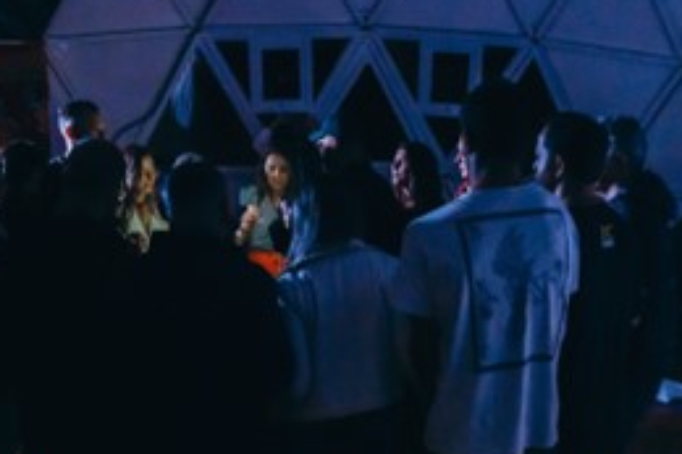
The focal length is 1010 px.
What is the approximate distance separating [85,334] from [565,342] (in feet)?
5.22

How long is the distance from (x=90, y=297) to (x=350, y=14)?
298 inches

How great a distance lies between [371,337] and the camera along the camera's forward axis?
3.21 metres

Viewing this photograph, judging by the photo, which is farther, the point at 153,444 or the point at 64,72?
the point at 64,72

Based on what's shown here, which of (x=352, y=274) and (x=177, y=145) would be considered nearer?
(x=352, y=274)

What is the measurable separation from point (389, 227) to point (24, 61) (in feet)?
22.9

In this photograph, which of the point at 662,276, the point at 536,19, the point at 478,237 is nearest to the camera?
the point at 478,237

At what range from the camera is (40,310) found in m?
3.40

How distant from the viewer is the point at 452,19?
34.3 feet

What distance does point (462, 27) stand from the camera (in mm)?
10444

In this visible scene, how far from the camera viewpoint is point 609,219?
3.41m

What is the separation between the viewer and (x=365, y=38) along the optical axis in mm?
10556

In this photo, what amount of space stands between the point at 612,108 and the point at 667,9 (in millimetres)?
1094

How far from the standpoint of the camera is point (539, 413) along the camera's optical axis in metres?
3.13

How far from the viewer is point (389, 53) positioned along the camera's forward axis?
417 inches

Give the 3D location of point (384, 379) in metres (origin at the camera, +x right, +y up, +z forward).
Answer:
(0.14, -0.49, 3.23)

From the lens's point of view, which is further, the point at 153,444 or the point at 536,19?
the point at 536,19

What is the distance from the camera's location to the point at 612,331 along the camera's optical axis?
345 cm

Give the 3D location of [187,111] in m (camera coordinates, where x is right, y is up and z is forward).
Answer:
(-1.55, 1.15, 10.57)

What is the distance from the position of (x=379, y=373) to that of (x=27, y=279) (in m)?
1.24

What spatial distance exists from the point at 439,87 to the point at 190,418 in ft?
26.2

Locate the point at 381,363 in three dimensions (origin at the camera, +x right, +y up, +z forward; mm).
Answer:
(131, -439, 3222)

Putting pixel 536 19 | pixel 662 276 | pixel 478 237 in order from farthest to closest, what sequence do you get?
pixel 536 19 → pixel 662 276 → pixel 478 237
